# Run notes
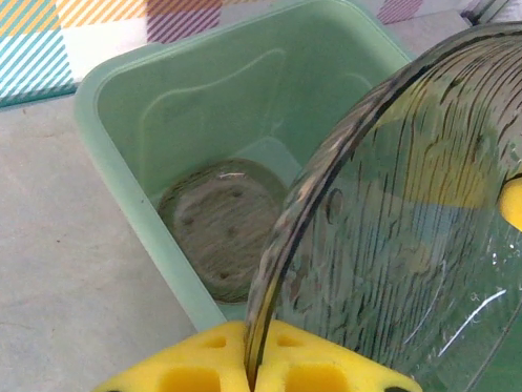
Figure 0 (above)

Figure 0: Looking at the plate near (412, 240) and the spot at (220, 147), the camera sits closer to the plate near (412, 240).
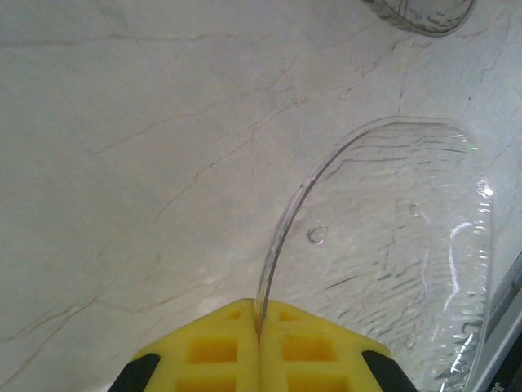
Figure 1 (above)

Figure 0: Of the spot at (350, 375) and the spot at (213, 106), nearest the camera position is the spot at (350, 375).
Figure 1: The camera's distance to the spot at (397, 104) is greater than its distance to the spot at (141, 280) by 2.6 in.
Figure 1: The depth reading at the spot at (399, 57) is 7.0 in.
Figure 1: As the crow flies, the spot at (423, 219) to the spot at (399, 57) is 3.6 in.
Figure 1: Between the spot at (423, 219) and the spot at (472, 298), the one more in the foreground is the spot at (423, 219).
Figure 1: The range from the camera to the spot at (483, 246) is 8.5 in.
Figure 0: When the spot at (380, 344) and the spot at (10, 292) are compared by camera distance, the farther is the spot at (10, 292).
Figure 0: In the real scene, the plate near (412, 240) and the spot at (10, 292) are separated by 14.0 in, point to point.
